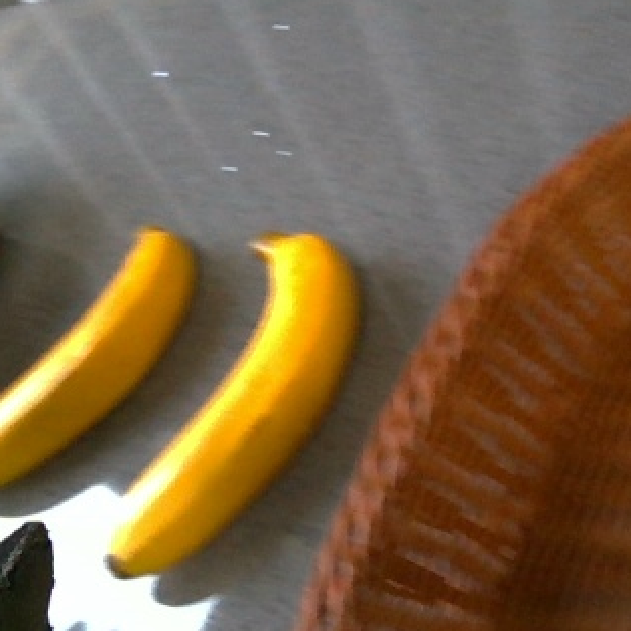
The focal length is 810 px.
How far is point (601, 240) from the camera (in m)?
0.301
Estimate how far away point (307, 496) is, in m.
0.344
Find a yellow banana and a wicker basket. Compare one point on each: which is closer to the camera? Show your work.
Yellow banana: pixel (265, 410), depth ≈ 33.5 cm
Wicker basket: pixel (599, 410), depth ≈ 29.4 cm
Comparison: 29.4 < 33.5
Answer: wicker basket
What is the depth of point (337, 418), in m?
0.362
